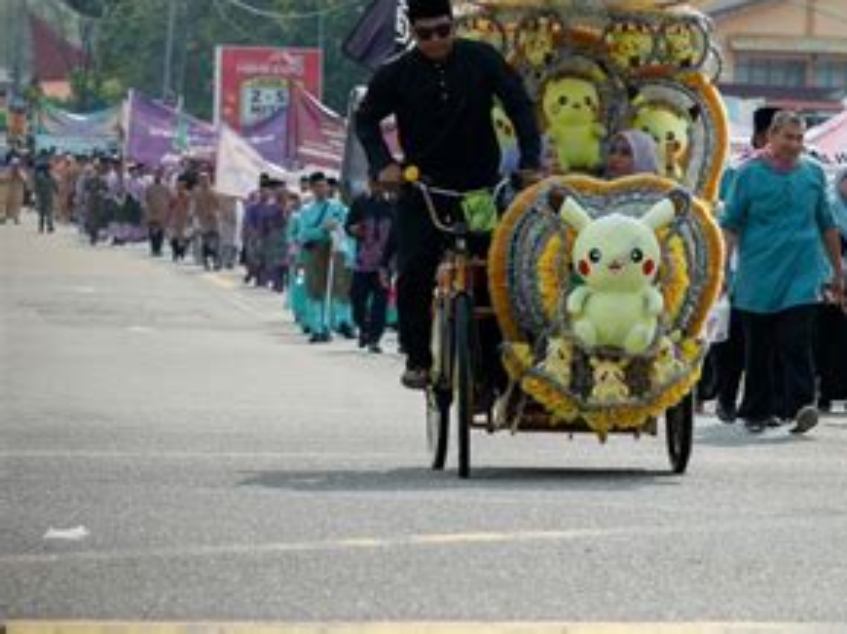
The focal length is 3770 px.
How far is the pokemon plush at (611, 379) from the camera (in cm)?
1614.1
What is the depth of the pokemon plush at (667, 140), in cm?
1742.2
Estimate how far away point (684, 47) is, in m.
17.516
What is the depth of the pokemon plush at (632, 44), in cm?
1742.2
